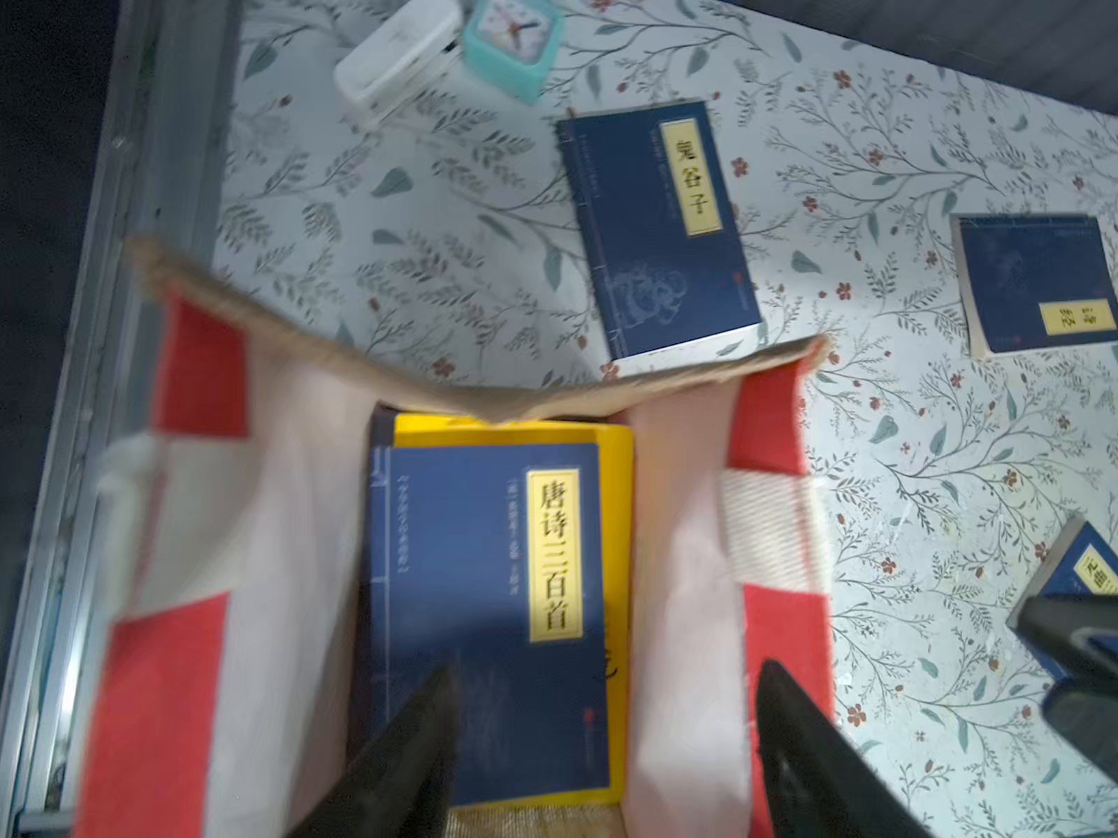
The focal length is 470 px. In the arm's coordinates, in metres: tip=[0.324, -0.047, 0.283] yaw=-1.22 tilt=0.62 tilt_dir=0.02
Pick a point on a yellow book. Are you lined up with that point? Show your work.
Yellow book: at (620, 499)
Spot straight below the gripper: (534, 552)
Offset right in the image ≈ 0.050 m
Offset up in the image ≈ 0.026 m
Image right, in the arm's axes = (cos(yaw), sin(yaw)) = (cos(-1.22), sin(-1.22)) = (0.344, -0.939)
Image up, in the arm's axes = (-sin(yaw), cos(yaw)) = (0.939, 0.344)
Move = offset right × image right + offset up × image up = 0.050 × (0.344, -0.939) + 0.026 × (0.939, 0.344) = (0.042, -0.038) m
Goal = tip + move = (0.324, -0.047) + (0.042, -0.038) = (0.366, -0.085) m
Length of the move = √(0.042² + (-0.038)²) = 0.057 m
Lined up (within 0.02 m)? 0.057 ≥ 0.02, so no
